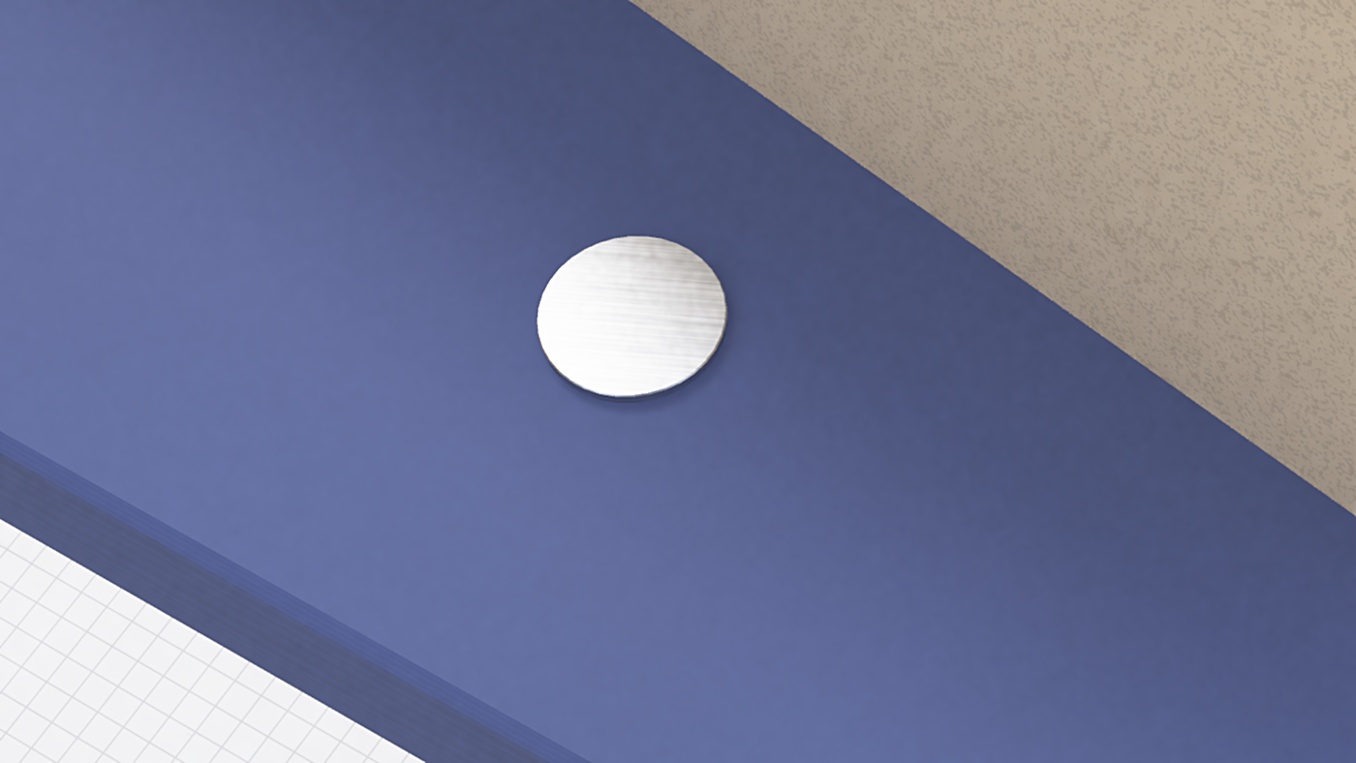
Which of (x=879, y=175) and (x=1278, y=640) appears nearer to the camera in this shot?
(x=1278, y=640)

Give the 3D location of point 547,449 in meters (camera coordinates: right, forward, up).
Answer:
(-0.017, 0.482, -0.009)

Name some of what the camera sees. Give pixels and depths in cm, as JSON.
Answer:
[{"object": "coin", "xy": [631, 319], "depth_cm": 48.9}]

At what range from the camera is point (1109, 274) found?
469 millimetres

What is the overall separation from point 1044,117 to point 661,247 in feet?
0.215

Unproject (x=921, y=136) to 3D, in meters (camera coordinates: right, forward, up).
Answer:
(0.032, 0.481, 0.033)

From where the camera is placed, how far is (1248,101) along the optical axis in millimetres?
414

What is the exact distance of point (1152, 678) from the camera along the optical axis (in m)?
0.456

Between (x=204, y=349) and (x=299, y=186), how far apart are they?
1.13 inches

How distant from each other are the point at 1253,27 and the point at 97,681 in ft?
3.741

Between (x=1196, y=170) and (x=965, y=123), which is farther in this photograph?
(x=965, y=123)

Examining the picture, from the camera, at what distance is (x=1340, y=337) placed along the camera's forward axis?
43.6 cm

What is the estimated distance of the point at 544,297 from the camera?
0.492 metres

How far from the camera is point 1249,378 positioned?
460 millimetres

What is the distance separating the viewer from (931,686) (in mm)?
458

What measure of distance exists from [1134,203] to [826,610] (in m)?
0.065

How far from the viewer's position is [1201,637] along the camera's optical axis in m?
0.458

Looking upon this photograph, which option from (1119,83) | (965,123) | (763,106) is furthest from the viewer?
(763,106)
